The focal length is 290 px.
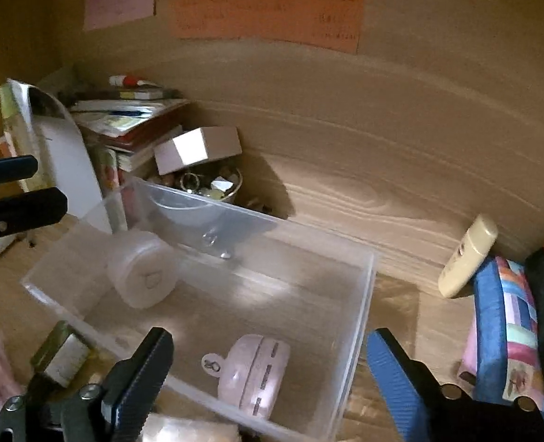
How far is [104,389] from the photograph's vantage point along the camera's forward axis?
0.063m

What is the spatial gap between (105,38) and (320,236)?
40.1 cm

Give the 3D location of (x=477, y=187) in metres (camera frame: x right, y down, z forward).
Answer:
(0.224, -0.044, 0.259)

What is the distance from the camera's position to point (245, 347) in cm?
16.9

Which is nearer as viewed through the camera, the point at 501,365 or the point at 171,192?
the point at 501,365

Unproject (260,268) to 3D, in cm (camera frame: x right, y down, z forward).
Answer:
(-1.2, 4.8, 29.4)

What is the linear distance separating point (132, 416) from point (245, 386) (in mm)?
99

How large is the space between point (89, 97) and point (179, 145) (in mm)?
171

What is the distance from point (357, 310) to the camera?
7.80 inches

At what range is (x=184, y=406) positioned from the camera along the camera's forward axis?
0.605ft

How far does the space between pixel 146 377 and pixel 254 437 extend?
5.30 inches

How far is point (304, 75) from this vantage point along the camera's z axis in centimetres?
27.1

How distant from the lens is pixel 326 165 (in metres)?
0.320

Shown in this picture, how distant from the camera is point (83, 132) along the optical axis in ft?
0.829

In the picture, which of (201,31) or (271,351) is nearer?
(271,351)

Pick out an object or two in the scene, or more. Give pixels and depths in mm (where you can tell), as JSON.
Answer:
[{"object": "clear rectangular plastic bin", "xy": [349, 331]}, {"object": "wood-grain desk", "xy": [414, 190], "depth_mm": 293}, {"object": "translucent white round container", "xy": [142, 270], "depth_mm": 216}, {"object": "pale pink round case", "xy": [257, 375], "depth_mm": 152}]

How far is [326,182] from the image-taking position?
1.086 ft
